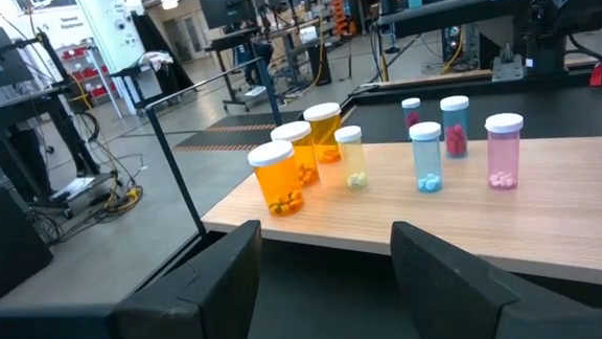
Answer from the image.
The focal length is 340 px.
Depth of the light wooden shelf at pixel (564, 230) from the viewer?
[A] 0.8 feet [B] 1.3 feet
[A] 0.8 feet

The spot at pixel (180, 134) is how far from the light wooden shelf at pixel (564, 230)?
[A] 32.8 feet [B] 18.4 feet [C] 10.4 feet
[C] 10.4 feet

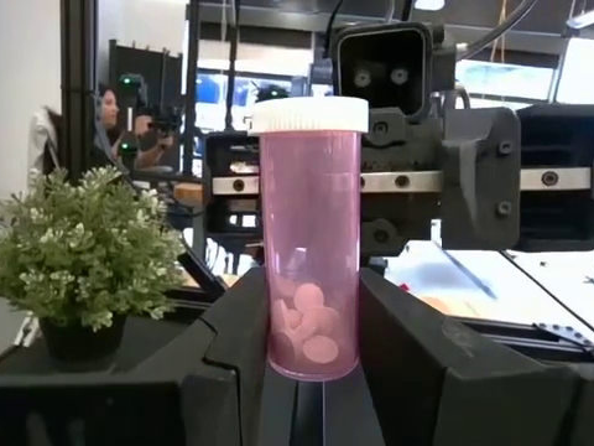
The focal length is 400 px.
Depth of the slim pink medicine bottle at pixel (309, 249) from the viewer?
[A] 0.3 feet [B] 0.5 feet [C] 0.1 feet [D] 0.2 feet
[A] 0.3 feet

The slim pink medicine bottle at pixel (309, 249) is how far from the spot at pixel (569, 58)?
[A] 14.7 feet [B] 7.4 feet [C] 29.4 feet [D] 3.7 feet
[A] 14.7 feet

